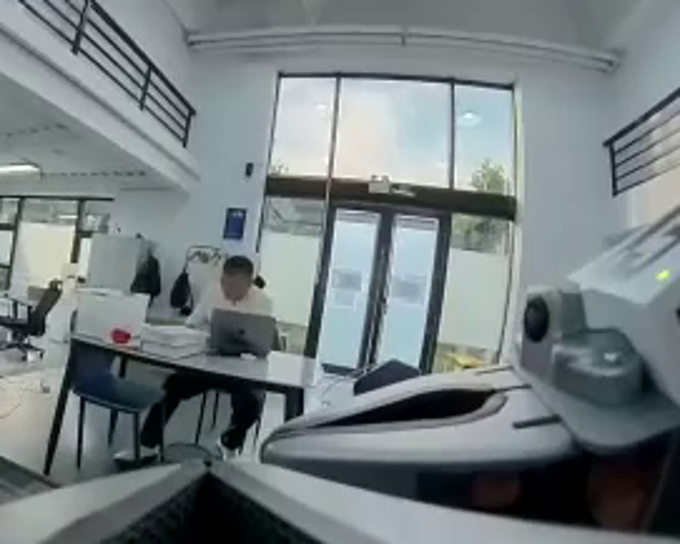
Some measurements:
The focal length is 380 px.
Can you tell how far pixel (332, 121) is from the camera (centimeters)? Digits only. 548
i need the depth for pixel (442, 151)
Answer in centimeters. Digits only. 546
How far is pixel (287, 8) from where the picture was taken (centimeters)? Digits only. 511
Which lies at a shorter distance from the camera: pixel (410, 174) or pixel (86, 319)? pixel (86, 319)
depth from camera for pixel (262, 31)
Answer in centimeters. Digits only. 490
Give me the depth of pixel (1, 289). Answer in centimeters. Digits only. 491
Say how far pixel (86, 319) is from pixel (1, 289). Answer in centimeters. Digits only. 593
